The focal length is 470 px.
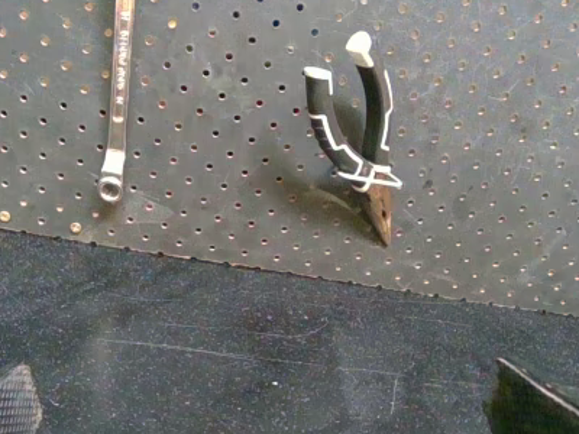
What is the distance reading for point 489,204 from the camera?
1.233ft

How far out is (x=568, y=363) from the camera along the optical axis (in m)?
0.377

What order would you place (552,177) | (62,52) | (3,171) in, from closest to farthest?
(62,52)
(3,171)
(552,177)

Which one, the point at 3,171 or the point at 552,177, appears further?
the point at 552,177

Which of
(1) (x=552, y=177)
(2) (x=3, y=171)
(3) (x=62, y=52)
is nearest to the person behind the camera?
(3) (x=62, y=52)

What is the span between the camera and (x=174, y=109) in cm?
31.5

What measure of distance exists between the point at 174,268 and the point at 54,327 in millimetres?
99

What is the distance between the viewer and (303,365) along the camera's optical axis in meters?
0.304

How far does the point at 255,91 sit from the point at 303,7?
0.198 ft

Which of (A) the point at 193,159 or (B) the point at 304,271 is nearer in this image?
(A) the point at 193,159

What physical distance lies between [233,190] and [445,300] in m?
0.204

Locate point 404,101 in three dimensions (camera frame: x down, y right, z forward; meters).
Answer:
(-0.080, 0.079, 0.333)

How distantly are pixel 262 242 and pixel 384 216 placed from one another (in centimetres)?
9.4

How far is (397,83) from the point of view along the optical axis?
327 mm

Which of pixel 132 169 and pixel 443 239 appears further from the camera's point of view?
pixel 443 239

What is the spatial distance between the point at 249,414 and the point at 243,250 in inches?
5.44

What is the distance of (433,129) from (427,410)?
0.621 ft

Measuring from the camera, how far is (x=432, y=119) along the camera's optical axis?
1.117 feet

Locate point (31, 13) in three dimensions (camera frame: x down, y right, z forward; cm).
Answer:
(-12.7, -16.1, 27.8)

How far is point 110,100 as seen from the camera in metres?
0.306

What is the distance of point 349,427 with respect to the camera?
27.3 centimetres

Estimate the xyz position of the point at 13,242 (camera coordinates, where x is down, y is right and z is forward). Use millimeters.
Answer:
(19, -203, 328)

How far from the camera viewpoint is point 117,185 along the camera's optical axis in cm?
31.0
